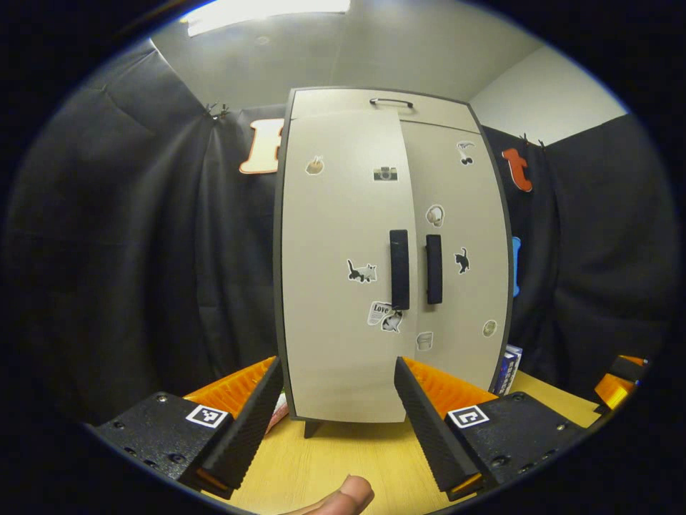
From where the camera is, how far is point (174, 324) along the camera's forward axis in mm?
529

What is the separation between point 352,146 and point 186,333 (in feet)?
2.559

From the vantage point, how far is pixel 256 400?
0.086m

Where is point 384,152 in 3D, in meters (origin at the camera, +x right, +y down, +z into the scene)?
(0.088, -0.254, 0.435)

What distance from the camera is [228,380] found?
0.325 feet

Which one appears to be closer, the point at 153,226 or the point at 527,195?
the point at 153,226

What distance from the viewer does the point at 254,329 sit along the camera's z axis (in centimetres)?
75.8

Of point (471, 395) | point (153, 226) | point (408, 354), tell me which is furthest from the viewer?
point (153, 226)

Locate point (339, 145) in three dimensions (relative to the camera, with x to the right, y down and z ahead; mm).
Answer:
(-8, -277, 444)

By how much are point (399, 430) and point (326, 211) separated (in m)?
0.673

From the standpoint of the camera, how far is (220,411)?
6.4cm

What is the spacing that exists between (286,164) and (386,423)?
813mm

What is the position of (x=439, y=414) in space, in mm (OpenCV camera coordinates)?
(42, 77, 70)

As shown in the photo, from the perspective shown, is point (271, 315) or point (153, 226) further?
point (271, 315)

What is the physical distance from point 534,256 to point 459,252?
79.4cm

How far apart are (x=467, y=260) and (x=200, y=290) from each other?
0.821 metres

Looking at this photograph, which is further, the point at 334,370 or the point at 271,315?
the point at 271,315

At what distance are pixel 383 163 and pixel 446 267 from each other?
275mm

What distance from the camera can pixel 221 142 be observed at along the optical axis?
0.767m

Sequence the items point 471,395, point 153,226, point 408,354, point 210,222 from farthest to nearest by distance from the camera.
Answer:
1. point 210,222
2. point 153,226
3. point 408,354
4. point 471,395

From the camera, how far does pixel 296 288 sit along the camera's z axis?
1.367 ft

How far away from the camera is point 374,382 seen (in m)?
0.407

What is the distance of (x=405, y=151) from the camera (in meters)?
0.429
